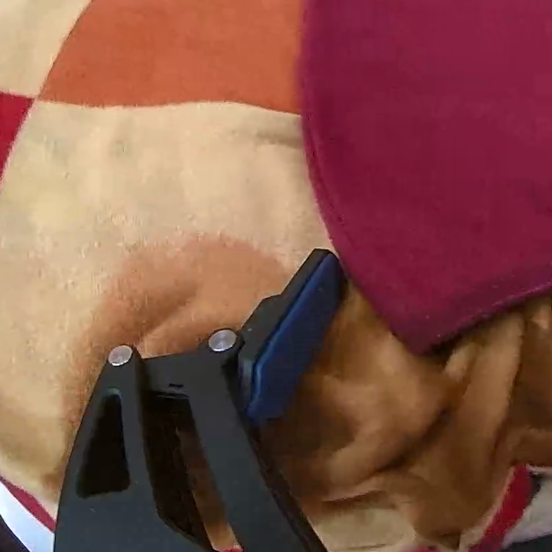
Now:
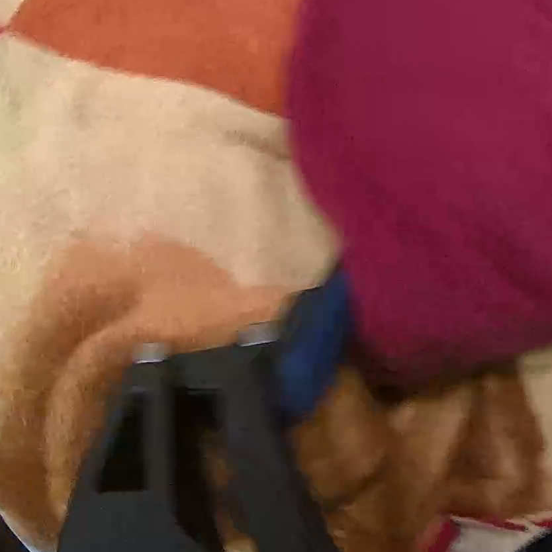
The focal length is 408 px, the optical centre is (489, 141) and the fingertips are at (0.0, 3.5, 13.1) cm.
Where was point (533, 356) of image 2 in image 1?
out of view
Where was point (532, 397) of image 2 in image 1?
out of view
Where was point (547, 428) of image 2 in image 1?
out of view
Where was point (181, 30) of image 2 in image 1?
[196, 61]
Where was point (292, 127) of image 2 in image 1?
[311, 120]
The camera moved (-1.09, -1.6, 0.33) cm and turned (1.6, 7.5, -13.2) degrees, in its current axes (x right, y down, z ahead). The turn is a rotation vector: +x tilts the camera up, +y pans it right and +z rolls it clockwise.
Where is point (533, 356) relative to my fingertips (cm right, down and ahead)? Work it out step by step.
In image 1: out of view, so can't triangulate
Depth ≈ 13.4 cm
Right of the camera ≈ 1.6 cm
Down from the camera ≈ 7.8 cm
From the fingertips = (right, down, depth) − fingertips = (1.6, 7.8, 13.4) − (0.0, 3.5, 13.1) = (1.6, 4.3, 0.3) cm
Between the fingers? no
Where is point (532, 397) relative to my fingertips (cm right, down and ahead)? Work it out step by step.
In image 1: out of view, so can't triangulate
Depth ≈ 12.3 cm
Right of the camera ≈ 1.5 cm
Down from the camera ≈ 9.0 cm
From the fingertips = (right, down, depth) − fingertips = (1.5, 9.0, 12.3) − (0.0, 3.5, 13.1) = (1.5, 5.5, -0.8) cm
Between the fingers? no
